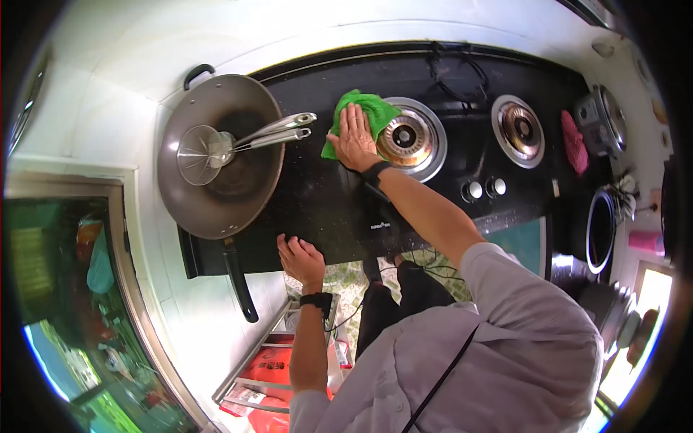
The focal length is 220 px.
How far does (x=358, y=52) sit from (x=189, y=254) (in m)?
0.80

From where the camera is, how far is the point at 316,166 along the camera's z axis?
1.796ft

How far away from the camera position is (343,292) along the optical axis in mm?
1334

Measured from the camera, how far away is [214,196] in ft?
1.61

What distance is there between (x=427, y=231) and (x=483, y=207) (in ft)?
0.94

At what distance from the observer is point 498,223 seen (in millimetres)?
506

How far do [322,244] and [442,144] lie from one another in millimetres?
400

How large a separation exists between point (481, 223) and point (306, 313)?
19.57 inches

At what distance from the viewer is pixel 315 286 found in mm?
506

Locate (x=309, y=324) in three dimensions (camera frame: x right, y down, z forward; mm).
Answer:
(-70, 242, 426)

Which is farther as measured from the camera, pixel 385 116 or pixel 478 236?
pixel 385 116

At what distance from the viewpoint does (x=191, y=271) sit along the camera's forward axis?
22.12 inches

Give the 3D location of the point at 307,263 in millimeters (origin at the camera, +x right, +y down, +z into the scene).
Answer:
(-83, 124, 515)

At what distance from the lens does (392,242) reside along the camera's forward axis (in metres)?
0.53

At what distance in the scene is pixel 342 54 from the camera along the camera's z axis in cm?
51.7

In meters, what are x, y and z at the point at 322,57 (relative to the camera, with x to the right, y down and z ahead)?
(-0.056, -0.439, 0.519)

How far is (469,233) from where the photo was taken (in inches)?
11.60

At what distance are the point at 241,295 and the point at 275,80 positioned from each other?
58.2cm

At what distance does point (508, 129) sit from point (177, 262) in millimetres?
1052
